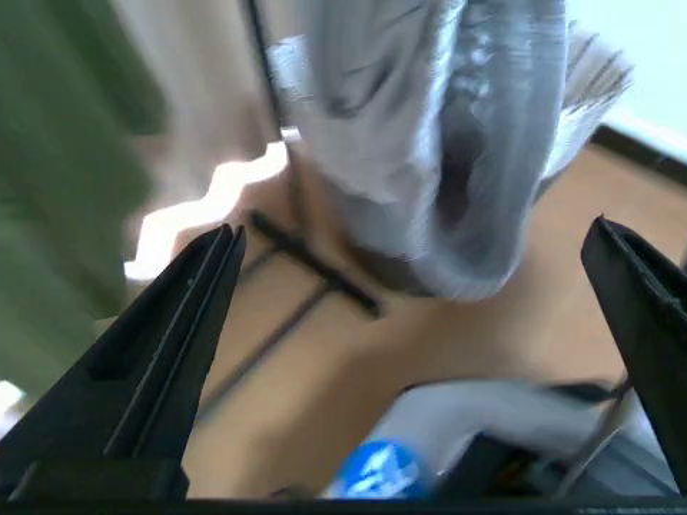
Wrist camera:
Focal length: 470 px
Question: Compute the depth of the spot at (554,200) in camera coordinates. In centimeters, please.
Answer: approximately 107.8 centimeters

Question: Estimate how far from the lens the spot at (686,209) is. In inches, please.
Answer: approximately 41.3 inches

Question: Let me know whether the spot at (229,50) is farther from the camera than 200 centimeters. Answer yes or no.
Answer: no

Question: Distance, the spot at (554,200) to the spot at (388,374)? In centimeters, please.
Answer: approximately 58.4 centimeters

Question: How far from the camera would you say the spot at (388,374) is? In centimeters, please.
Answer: approximately 88.6 centimeters

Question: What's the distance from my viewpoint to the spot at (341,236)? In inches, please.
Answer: approximately 42.3 inches

